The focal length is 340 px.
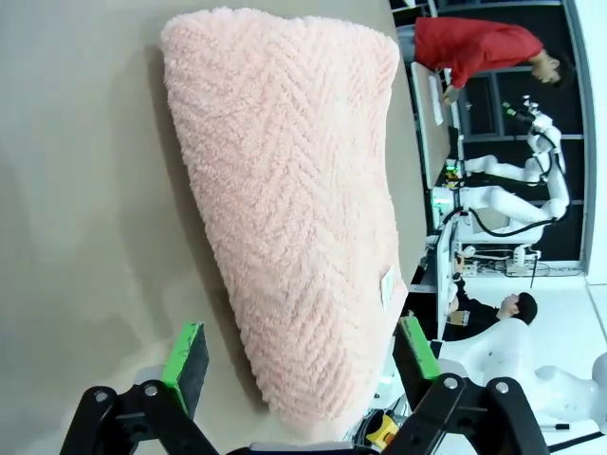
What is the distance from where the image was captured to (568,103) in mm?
3033

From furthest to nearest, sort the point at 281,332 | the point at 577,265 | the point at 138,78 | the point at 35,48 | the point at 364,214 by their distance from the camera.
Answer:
the point at 577,265, the point at 364,214, the point at 281,332, the point at 138,78, the point at 35,48

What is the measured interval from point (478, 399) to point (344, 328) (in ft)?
0.31

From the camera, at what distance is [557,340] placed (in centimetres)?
290.1

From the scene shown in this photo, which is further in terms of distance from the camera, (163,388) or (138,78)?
(138,78)

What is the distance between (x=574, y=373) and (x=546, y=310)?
43.82 inches

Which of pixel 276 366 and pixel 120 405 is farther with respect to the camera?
pixel 276 366

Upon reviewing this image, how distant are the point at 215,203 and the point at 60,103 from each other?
3.34 inches

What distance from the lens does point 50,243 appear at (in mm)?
108

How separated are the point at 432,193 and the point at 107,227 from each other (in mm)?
1639

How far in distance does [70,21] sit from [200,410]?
21.0 centimetres

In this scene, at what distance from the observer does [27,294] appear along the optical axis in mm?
98

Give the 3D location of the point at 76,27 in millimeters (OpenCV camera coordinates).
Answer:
(-100, -90, 108)

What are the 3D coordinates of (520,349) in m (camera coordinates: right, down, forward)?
(0.464, 0.248, 0.602)

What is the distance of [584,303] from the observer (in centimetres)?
317.2

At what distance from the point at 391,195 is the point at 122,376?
454 millimetres

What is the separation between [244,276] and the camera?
0.17 m

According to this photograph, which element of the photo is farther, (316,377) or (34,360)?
(316,377)

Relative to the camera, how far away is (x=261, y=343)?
0.582 ft

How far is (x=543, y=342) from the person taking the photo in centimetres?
296.8

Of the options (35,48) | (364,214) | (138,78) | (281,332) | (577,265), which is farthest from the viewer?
(577,265)

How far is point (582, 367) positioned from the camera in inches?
95.36

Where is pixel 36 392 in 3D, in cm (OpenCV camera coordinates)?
(-10.4, 6.2, 9.4)
